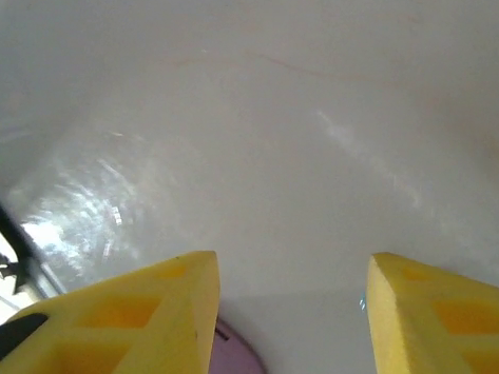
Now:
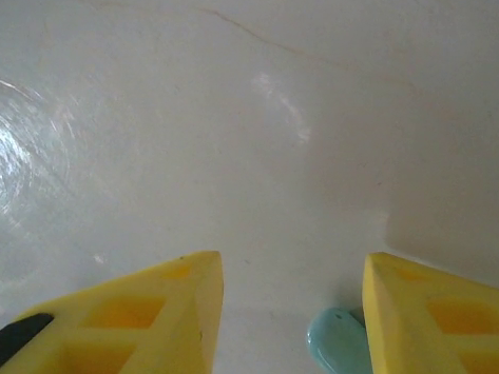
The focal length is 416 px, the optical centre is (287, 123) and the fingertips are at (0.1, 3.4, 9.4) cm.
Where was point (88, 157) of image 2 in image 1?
[178, 183]
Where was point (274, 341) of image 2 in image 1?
[329, 319]
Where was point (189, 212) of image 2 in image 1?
[256, 216]
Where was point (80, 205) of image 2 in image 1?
[176, 223]
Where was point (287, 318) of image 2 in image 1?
[336, 296]
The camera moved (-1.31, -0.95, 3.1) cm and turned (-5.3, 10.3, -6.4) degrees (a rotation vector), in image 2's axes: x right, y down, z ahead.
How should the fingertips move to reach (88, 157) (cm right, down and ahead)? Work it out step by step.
Same point in image 1: (178, 183)
Lens distortion: small
Without the rotation = (178, 183) rotated by (5.3, -10.3, 6.4) degrees = (90, 129)
Disparity in y = 129 - 157 = -28 px
Pixels from centre = 129 - 123 = 6 px
Depth = (focal length · move down - pixels from centre · move ahead) / disparity = (416 · (-0.95) - 6 · 3.1) / (-28) = (-395.2 - 18.6) / (-28) = -413.8 / (-28) = 14.8 cm
Right of the camera = (x - centre x) · depth / focal length = (88 - 287) · 14.8 / 416 = -7.1 cm
Down from the camera = (y - centre y) · depth / focal length = (157 - 123) · 14.8 / 416 = 1.2 cm
Offset = (right, down, depth) - fingertips = (-7.1, 1.2, 14.8) - (0.1, 3.4, 9.4) = (-7.2, -2.2, 5.4) cm
Between the fingers? no
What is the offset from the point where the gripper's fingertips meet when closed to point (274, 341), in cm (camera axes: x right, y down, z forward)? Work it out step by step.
Same point in image 1: (329, 319)
Lens distortion: small
Without the rotation = (329, 319) rotated by (5.3, -10.3, 6.4) degrees = (235, 273)
Disparity in y = 273 - 341 = -68 px
Pixels from centre = 273 - 123 = 150 px
Depth = (focal length · move down - pixels from centre · move ahead) / disparity = (416 · (-0.95) - 150 · 3.1) / (-68) = (-395.2 - 465) / (-68) = -860.2 / (-68) = 12.7 cm
Right of the camera = (x - centre x) · depth / focal length = (274 - 287) · 12.7 / 416 = -0.4 cm
Down from the camera = (y - centre y) · depth / focal length = (341 - 123) · 12.7 / 416 = 6.7 cm
Offset = (right, down, depth) - fingertips = (-0.4, 6.7, 12.7) - (0.1, 3.4, 9.4) = (-0.5, 3.3, 3.3) cm
Between the fingers? no
